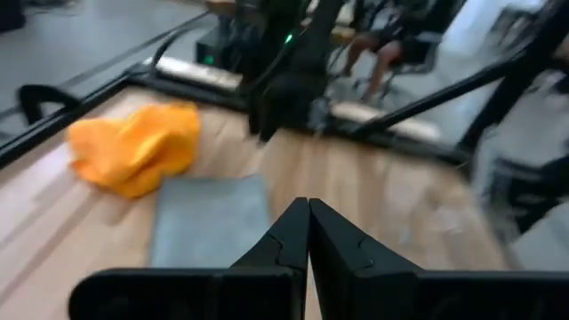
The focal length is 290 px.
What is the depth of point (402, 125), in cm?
64.5
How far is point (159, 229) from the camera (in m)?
0.356
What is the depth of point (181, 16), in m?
3.985
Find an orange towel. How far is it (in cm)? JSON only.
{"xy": [137, 149], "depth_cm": 38.3}
